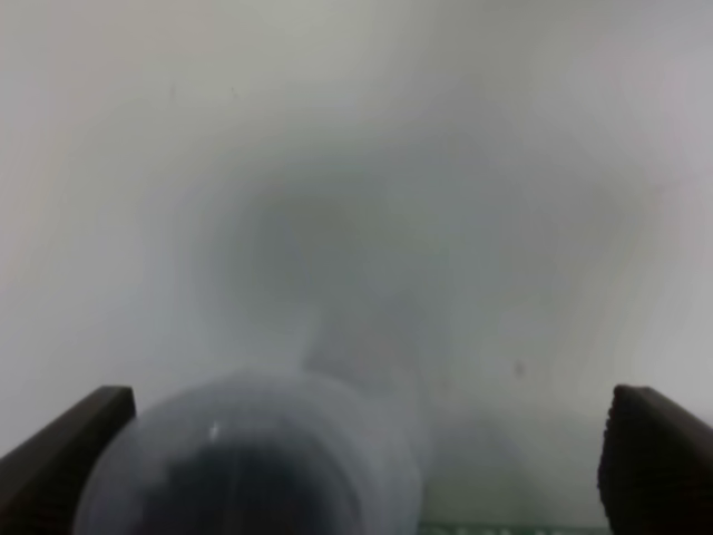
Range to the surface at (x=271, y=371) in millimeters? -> Estimated at 207 mm.
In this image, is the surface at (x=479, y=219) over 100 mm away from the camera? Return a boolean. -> True
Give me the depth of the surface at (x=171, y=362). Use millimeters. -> Somewhere near 210 mm.
